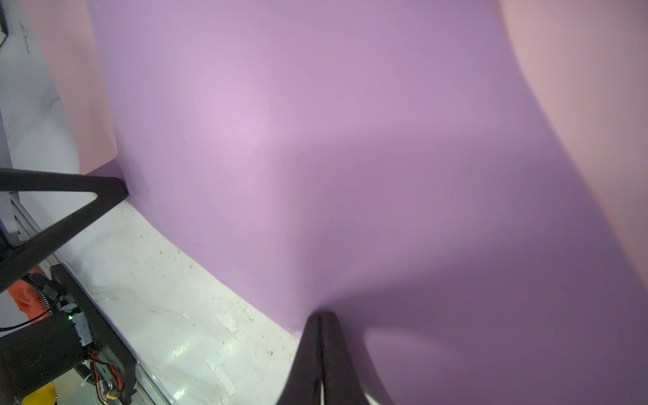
Out of the spot at pixel column 223, row 182 and the spot at pixel column 133, row 386, closest to the camera is the spot at pixel column 223, row 182.
Relative to the spot at pixel column 509, row 21, the spot at pixel column 435, row 307 is further back by 2.1 cm.
The distance between the lens and the spot at pixel column 302, row 258 is 9.2 cm.
Along the camera's viewing axis, the spot at pixel column 237, row 199 is 9.4 cm out.
The direct distance between the spot at pixel column 133, row 386 and the spot at pixel column 237, row 199 works out to 29.1 cm.
Straight-line distance, the spot at pixel column 375, row 269 to the spot at pixel column 223, row 182: 6.7 cm.
In camera coordinates, the spot at pixel column 375, row 269 has a depth of 7.9 cm.
